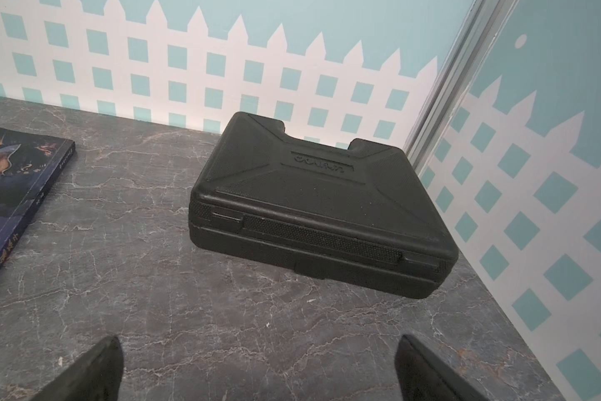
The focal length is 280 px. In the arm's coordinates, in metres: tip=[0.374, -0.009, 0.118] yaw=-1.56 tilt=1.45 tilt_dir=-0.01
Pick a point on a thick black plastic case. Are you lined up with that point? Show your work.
Thick black plastic case: at (321, 211)
Where the gripper would land if lowered straight down: below the image
Offset right in the image ~ 0.058 m
Offset up in the image ~ 0.143 m
Image right, in the arm's axes = (cos(yaw), sin(yaw)) = (cos(-1.56), sin(-1.56)) = (0.011, -1.000)
Image up, in the arm's axes = (-sin(yaw), cos(yaw)) = (1.000, 0.011)
Move = offset right * image right + offset up * image up = 0.058 * (0.011, -1.000) + 0.143 * (1.000, 0.011) = (0.144, -0.056) m
Goal = tip + move = (0.374, -0.009) + (0.144, -0.056) = (0.518, -0.065) m
Distance to move = sqrt(0.144**2 + (-0.056)**2) = 0.155 m
Lined up (within 0.02 m)? 0.155 >= 0.02, so no
